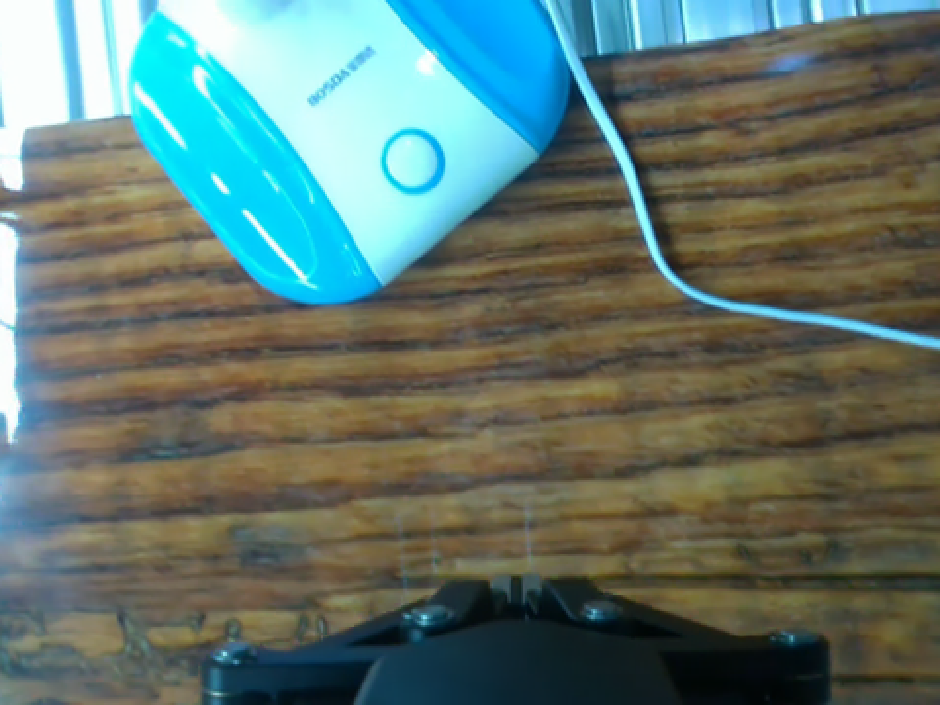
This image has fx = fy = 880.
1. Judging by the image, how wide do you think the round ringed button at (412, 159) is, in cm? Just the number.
2.7
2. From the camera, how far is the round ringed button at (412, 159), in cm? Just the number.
36.8
